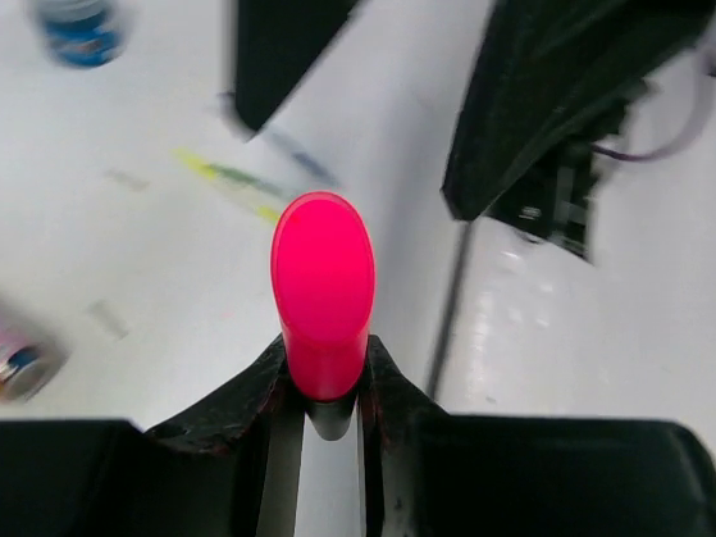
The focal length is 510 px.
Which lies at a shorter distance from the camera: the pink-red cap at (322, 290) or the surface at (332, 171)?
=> That would be the pink-red cap at (322, 290).
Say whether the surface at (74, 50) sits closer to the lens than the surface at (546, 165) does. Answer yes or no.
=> yes
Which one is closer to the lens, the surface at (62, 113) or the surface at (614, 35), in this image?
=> It looks like the surface at (614, 35) is nearer.
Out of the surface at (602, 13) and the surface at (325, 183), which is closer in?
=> Pretty sure it's the surface at (602, 13).
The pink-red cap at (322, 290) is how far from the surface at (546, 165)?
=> It's about 485 millimeters.
